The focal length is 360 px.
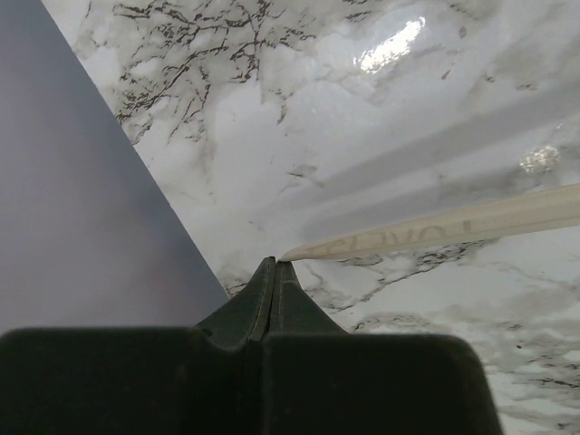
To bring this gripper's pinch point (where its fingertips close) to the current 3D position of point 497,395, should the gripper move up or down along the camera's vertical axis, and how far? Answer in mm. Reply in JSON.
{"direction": "down", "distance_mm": 69}

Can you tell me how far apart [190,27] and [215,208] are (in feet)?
0.29

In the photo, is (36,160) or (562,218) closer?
(562,218)

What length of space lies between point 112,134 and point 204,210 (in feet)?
0.23

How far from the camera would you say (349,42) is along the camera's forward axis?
0.13 metres

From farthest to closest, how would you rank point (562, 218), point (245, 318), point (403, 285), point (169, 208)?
point (169, 208) > point (403, 285) > point (562, 218) > point (245, 318)

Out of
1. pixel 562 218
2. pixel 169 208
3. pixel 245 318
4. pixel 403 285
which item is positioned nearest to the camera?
pixel 245 318

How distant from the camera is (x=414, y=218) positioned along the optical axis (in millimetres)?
154

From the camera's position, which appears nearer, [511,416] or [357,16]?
[357,16]

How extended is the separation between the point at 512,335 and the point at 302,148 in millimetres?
128

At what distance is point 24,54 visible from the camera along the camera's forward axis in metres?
0.19

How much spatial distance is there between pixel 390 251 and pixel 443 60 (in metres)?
0.08

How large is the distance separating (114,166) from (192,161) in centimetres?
5.7

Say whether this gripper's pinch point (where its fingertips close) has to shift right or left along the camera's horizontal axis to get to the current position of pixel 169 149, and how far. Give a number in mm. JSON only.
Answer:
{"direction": "left", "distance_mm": 59}

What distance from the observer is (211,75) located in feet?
0.53

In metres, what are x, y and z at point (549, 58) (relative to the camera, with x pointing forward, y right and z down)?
(0.113, 0.083, -0.053)

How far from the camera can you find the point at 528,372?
165 mm

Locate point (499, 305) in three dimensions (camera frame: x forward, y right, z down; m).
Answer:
(0.156, 0.092, 0.037)

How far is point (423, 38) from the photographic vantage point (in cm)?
12.4

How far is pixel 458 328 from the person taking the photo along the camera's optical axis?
16.9 centimetres

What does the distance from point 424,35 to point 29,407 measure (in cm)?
14.1

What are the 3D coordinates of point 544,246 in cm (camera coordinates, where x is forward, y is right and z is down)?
(13.8, 9.9, 1.0)

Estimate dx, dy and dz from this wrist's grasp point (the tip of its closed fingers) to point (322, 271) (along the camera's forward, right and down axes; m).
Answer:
(0.036, 0.022, 0.007)

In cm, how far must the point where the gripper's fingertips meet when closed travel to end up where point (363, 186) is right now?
5.2

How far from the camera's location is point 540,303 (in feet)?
0.49

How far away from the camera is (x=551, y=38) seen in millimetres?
111

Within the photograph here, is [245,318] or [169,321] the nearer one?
[245,318]
